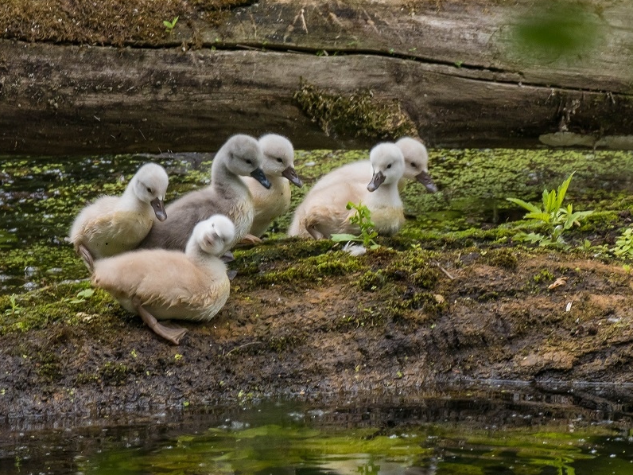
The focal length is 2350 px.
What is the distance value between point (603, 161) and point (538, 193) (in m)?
1.09

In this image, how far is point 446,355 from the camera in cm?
957

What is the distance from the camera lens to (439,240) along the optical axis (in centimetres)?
1139

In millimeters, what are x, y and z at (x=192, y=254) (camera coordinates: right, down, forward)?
(-501, 68, 9504)

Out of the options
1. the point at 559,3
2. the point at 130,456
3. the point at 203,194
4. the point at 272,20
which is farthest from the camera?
the point at 272,20

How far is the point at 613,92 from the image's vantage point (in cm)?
1388

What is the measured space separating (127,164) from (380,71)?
11.7 feet

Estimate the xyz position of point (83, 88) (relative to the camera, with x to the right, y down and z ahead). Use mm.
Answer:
(-1323, -846, 13312)

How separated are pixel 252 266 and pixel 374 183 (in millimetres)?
1414

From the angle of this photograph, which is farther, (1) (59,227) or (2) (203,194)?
(1) (59,227)

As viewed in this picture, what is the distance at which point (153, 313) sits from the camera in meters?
9.26

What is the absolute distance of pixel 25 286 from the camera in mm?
12873

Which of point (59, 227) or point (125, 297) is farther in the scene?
point (59, 227)

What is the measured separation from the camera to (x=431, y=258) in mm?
10212

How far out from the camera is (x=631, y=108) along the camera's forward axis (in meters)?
14.1

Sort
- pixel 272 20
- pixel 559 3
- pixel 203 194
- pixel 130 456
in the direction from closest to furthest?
1. pixel 559 3
2. pixel 130 456
3. pixel 203 194
4. pixel 272 20

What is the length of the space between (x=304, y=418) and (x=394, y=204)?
3010mm

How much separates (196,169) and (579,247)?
6.25 m

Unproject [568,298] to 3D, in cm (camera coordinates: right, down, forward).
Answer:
(104, 25, 976)

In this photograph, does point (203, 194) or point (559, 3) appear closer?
point (559, 3)

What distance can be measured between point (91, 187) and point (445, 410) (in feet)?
24.1

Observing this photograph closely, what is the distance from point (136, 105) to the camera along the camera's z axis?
13455 mm

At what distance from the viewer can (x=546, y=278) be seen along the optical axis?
32.6 feet
